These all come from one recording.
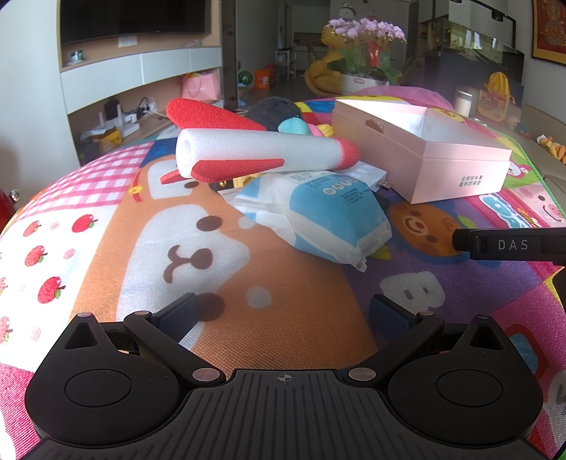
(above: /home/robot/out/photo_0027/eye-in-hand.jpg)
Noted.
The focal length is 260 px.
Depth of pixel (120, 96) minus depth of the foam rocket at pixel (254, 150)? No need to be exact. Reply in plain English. It's 46 inches deeper.
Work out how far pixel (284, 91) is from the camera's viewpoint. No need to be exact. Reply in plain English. Pixel (284, 91) sits about 139 inches away.
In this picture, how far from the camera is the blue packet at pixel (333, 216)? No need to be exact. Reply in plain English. I'd estimate 6 inches.
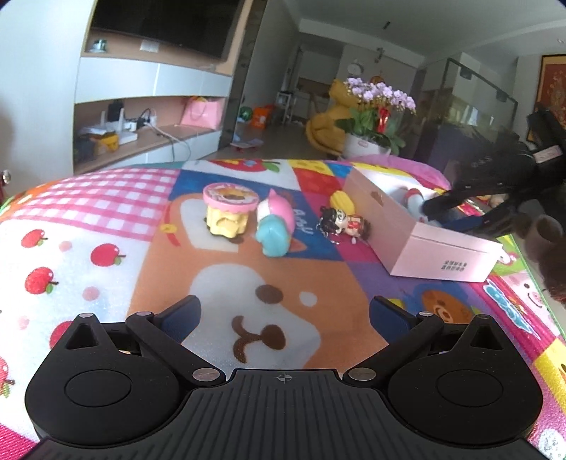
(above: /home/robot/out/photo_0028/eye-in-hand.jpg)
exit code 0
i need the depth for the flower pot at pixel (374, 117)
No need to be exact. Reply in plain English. About 48 inches from the camera.
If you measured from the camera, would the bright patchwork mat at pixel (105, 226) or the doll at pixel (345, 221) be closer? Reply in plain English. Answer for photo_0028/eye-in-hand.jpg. That's the bright patchwork mat.
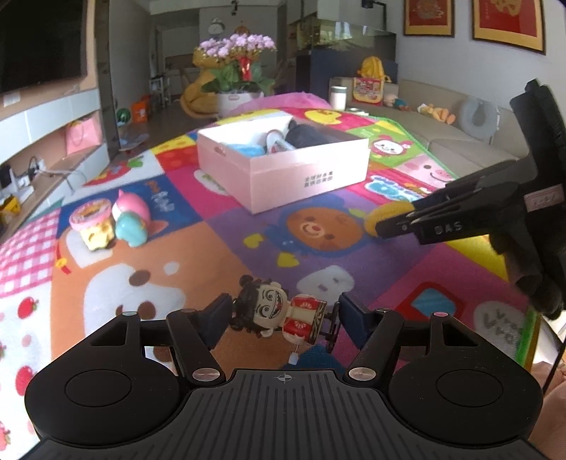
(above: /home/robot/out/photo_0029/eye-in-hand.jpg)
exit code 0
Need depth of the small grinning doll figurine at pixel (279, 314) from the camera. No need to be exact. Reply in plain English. 5 inches.
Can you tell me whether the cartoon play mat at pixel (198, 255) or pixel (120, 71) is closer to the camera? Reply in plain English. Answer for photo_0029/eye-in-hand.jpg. The cartoon play mat at pixel (198, 255) is closer to the camera.
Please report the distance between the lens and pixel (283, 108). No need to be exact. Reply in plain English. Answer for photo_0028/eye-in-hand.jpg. Around 204 inches.
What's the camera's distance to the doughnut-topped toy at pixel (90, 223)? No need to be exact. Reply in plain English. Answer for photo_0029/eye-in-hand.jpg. Looks like 9 inches.
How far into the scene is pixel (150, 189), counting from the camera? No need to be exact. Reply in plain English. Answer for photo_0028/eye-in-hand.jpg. 12 inches or so.
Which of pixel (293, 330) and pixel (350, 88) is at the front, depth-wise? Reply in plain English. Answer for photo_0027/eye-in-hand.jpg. Pixel (293, 330) is the nearer one.
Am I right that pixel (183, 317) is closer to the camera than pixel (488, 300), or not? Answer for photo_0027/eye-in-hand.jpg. yep
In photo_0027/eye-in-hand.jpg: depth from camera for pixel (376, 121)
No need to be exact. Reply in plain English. 10 inches or so.
